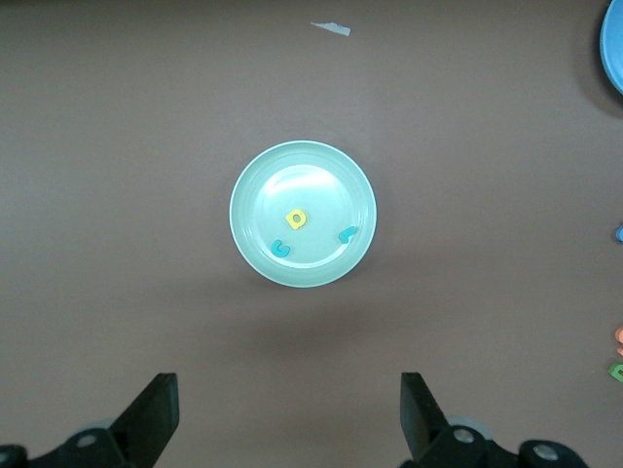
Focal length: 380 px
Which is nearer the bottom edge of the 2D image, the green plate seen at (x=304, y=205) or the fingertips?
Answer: the fingertips
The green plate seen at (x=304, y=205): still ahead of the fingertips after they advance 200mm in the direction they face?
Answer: yes
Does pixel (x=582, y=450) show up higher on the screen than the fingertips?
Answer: no
